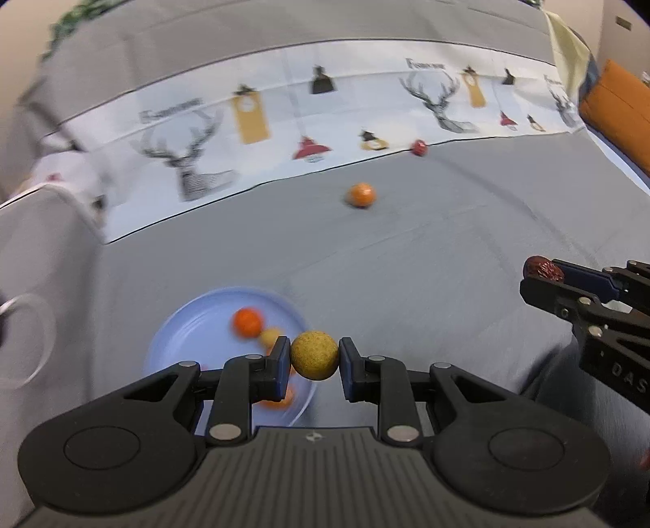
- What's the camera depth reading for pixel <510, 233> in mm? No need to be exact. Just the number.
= 427
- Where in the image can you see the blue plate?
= <178, 337>
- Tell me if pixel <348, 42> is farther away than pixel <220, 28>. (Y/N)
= Y
